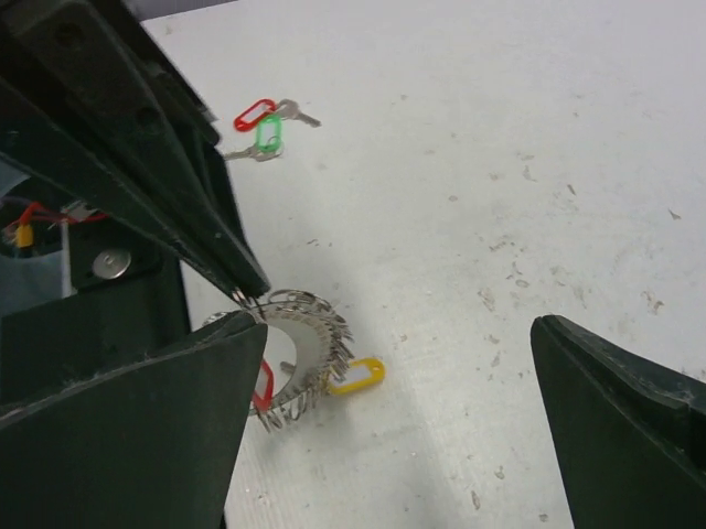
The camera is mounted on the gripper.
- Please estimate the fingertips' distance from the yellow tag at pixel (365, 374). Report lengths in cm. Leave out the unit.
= 21.3
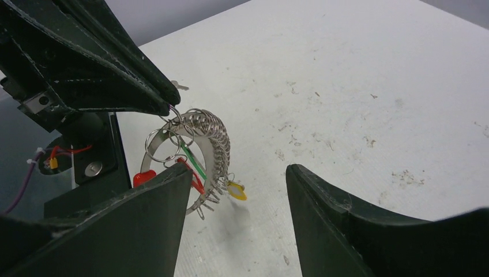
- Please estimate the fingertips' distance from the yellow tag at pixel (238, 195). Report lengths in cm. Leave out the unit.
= 20.0
